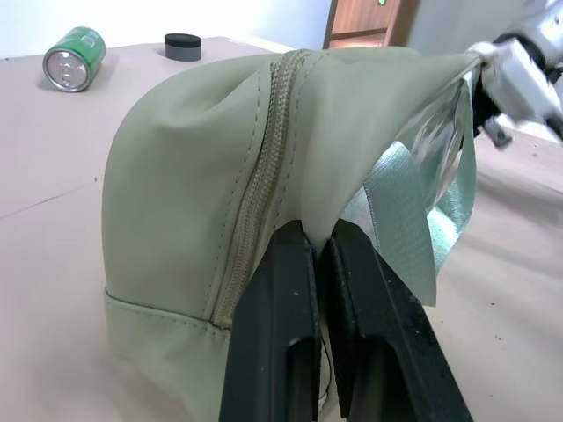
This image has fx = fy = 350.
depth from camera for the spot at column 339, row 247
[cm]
approx. 7 cm

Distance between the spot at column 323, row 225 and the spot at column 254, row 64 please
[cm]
approx. 6 cm

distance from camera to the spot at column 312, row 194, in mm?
approx. 87 mm

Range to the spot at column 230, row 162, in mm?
approx. 101 mm

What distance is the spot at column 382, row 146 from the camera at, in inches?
approx. 4 in

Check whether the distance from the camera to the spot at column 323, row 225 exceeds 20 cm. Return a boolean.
false

